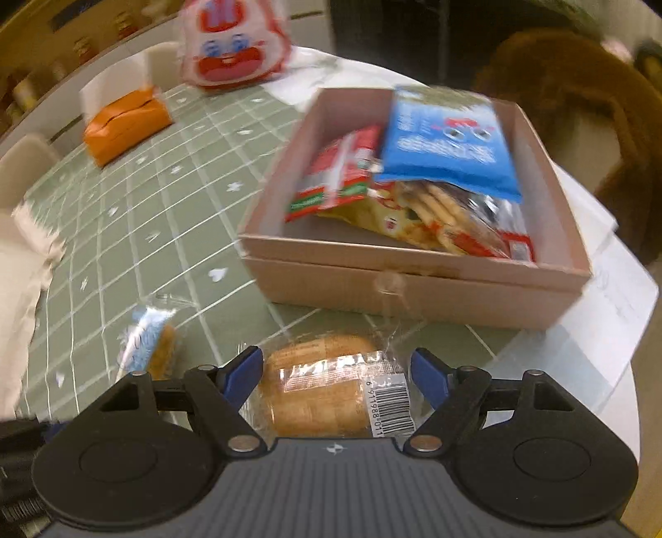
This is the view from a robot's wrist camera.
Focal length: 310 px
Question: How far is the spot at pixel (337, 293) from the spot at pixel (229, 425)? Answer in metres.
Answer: Around 0.126 metres, point to point.

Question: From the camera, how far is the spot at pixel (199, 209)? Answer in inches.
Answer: Estimated at 11.2 inches.

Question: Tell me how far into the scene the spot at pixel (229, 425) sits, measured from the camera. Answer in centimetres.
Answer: The camera is 6.2 centimetres from the spot at pixel (229, 425).

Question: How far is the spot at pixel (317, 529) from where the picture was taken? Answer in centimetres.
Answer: It's 3.5 centimetres away.

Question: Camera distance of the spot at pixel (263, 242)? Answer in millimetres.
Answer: Its depth is about 159 millimetres.

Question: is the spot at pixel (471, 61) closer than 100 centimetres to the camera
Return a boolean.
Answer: False

